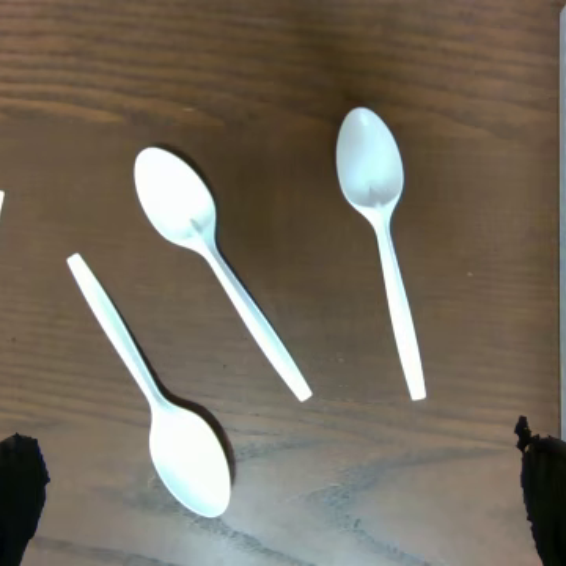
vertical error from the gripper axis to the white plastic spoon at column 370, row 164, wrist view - 0.5 cm up.
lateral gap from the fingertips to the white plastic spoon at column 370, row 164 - 5.3 cm right.
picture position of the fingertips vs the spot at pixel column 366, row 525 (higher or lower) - Higher.
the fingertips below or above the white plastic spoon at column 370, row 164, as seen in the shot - Below.
